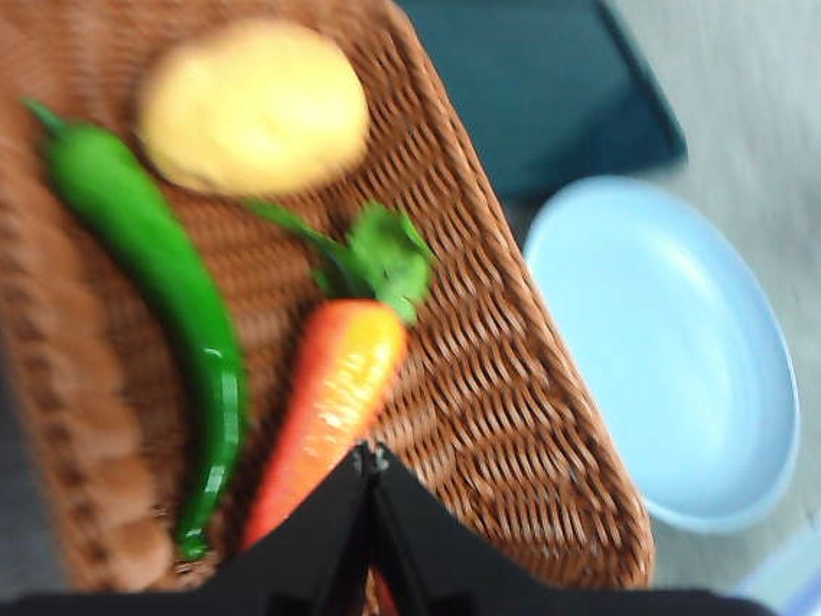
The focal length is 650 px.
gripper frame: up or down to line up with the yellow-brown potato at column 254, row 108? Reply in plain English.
In the gripper frame, pointing straight at the yellow-brown potato at column 254, row 108 requires the gripper to move up.
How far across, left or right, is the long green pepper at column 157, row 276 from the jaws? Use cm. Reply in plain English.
The left-right offset of the long green pepper at column 157, row 276 with respect to the end effector is 8 cm left.
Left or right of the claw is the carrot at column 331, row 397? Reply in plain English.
From the hand's current position, the carrot at column 331, row 397 is to the left.
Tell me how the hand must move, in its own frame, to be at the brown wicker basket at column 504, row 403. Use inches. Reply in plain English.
The TCP reaches the brown wicker basket at column 504, row 403 after a tool-frame translation of 2 in right, 2 in down and 5 in forward.
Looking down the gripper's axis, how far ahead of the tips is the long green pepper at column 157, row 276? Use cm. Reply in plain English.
Projected onto the approach axis, the distance from the fingertips to the long green pepper at column 157, row 276 comes to 11 cm.
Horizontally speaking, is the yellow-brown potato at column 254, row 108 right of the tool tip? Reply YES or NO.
NO
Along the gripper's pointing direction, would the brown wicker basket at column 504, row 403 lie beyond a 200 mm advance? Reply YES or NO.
NO
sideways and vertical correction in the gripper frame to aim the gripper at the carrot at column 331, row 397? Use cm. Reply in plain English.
In the tool frame, pointing the fingers straight at the carrot at column 331, row 397 calls for a shift of 1 cm left and 4 cm down.
